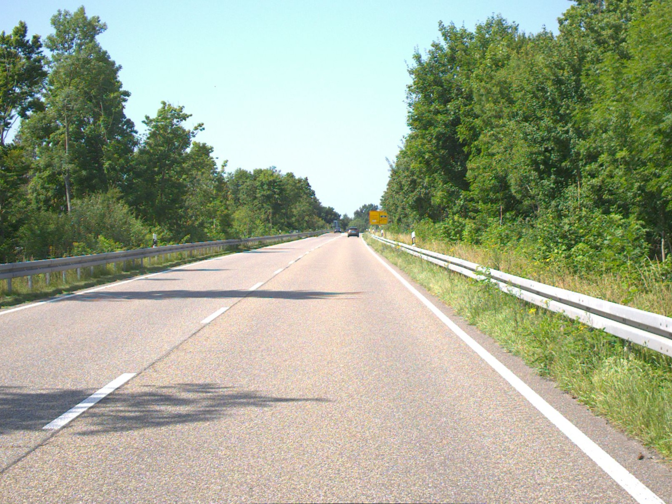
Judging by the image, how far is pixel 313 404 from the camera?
12.3 metres

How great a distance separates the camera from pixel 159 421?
36.8ft

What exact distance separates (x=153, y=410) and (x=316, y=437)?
1.96 metres

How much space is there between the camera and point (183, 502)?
25.9 feet

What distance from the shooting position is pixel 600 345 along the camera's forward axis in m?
13.6

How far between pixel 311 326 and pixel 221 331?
5.13 ft

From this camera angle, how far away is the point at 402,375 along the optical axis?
14.7m

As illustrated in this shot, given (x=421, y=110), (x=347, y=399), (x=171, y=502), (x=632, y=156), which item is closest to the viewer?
(x=171, y=502)

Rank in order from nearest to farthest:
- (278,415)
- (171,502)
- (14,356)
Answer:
1. (171,502)
2. (278,415)
3. (14,356)

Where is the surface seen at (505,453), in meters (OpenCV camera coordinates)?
(1.14, 1.35, 9.71)

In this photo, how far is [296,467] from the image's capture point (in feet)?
30.0

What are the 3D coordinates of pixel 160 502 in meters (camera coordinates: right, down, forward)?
(-0.96, 1.36, 7.88)

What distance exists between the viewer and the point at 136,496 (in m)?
8.01

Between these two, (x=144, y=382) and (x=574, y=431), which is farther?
(x=144, y=382)

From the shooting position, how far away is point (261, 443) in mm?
10066

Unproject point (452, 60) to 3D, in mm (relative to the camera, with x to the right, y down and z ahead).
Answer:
(6171, -10033, 75933)

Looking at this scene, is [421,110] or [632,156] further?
[421,110]

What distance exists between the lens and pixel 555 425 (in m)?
10.9

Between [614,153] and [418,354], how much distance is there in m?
29.8

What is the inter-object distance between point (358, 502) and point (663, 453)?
2.54 m

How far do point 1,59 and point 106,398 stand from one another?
5491cm

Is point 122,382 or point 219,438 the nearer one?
point 219,438

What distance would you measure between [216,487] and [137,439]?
6.51 ft
